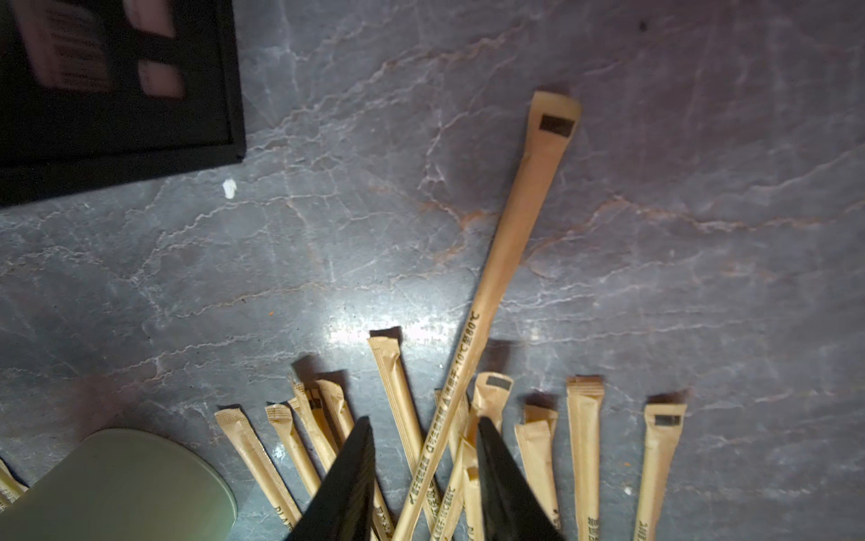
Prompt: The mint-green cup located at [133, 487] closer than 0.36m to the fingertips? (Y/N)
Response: Y

